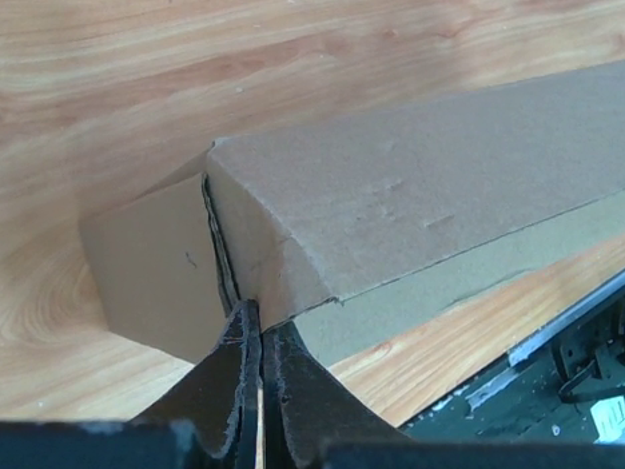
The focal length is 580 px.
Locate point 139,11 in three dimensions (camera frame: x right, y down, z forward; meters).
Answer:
(-0.099, -0.127, 0.324)

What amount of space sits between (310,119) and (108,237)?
17.1 centimetres

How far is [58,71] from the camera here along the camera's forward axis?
0.298 metres

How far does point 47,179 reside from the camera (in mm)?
292

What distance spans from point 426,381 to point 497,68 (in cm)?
25.7

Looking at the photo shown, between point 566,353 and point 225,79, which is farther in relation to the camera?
point 566,353

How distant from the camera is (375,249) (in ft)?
0.477

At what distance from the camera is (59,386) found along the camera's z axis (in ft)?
0.948

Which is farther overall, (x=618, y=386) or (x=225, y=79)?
(x=618, y=386)

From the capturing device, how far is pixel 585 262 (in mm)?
532

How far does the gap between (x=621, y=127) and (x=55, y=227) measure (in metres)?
0.263

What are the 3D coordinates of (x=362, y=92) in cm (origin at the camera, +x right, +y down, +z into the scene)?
(3.4, -9.8, 40.8)

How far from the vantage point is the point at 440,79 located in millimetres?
448

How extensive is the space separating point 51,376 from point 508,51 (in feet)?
1.390

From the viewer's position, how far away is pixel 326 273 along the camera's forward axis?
0.442ft

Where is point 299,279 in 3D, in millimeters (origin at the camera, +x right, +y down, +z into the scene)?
(-3, 11, 134)

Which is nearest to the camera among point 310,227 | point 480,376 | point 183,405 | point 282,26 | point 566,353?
point 183,405

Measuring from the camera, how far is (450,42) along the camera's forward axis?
0.456m

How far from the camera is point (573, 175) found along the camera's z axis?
7.62 inches

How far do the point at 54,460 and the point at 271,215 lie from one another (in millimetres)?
120

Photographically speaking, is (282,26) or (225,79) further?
(282,26)

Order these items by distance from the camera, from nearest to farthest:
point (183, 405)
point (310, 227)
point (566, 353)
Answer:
point (183, 405) < point (310, 227) < point (566, 353)

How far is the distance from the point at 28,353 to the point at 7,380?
1.6 centimetres
